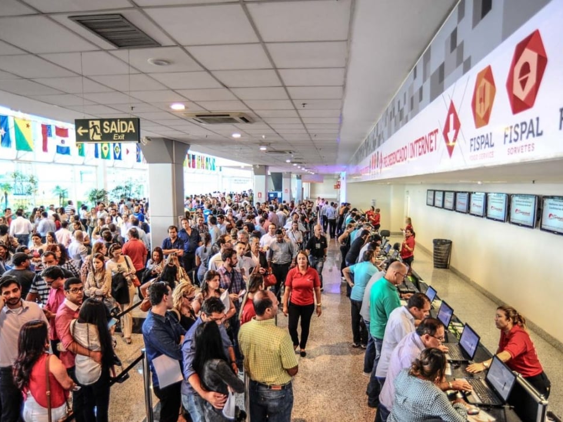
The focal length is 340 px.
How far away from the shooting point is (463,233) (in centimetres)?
1046

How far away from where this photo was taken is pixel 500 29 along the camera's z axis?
200cm

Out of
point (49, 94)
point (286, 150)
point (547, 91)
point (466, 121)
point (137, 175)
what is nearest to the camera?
point (547, 91)

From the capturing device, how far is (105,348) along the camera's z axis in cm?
321

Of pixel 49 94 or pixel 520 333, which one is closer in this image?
pixel 520 333

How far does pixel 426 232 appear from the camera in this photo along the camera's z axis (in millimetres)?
14419

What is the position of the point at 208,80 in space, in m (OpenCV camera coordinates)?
(-1.00, -1.80, 4.75)

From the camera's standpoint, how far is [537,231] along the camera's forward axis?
670 cm

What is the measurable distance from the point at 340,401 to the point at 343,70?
4.07 meters

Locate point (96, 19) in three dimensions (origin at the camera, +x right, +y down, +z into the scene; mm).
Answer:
(-1604, -1664, 2996)

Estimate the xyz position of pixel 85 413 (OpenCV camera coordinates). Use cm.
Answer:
(-185, 191, 327)

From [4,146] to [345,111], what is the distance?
462 inches

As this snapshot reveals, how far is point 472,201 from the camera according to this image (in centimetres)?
962

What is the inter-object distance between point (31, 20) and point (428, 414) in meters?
4.51

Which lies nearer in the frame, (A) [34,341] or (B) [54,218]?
(A) [34,341]

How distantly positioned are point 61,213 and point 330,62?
37.9ft

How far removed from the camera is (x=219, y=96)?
18.3 feet

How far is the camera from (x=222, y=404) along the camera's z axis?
2598mm

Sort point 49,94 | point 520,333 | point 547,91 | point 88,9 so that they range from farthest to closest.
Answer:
point 49,94 → point 520,333 → point 88,9 → point 547,91

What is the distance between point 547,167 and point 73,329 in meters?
3.91

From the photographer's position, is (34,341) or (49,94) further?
(49,94)

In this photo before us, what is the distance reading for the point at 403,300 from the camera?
5594 millimetres

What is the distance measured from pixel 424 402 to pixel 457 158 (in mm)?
1744
